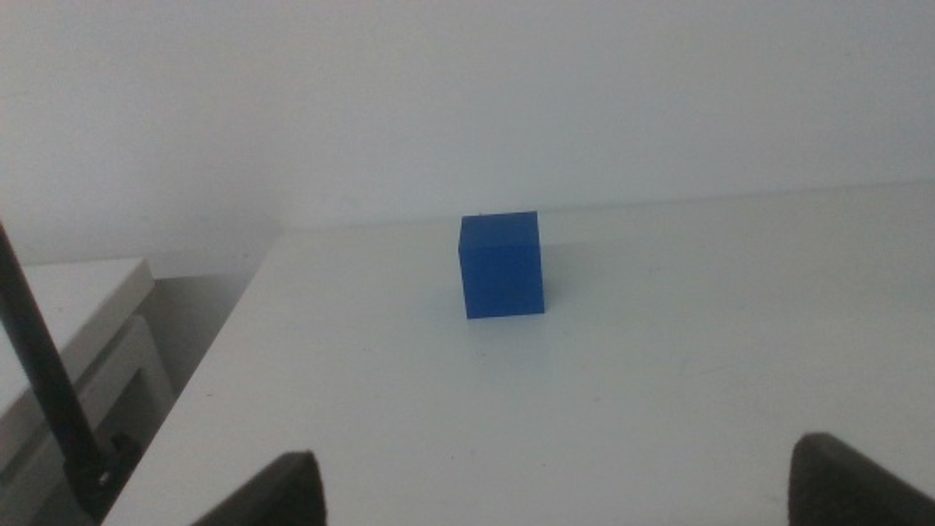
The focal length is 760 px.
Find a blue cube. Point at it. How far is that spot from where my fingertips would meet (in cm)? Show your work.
Where the fingertips would meet: at (564, 502), depth ≈ 11.9 cm
Blue cube: at (499, 236), depth ≈ 47.8 cm
Forward = object depth − fingertip depth = 47.8 − 11.9 = 35.9 cm
Right of the fingertips ≈ -2.8 cm
Down from the fingertips ≈ -7.3 cm
Total distance = √(forward² + right² + down²) = √(35.9² + (-2.8)² + (-7.3)²) = 36.7 cm
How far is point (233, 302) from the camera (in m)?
0.676
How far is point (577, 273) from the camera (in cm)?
54.1
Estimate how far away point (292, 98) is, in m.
0.589
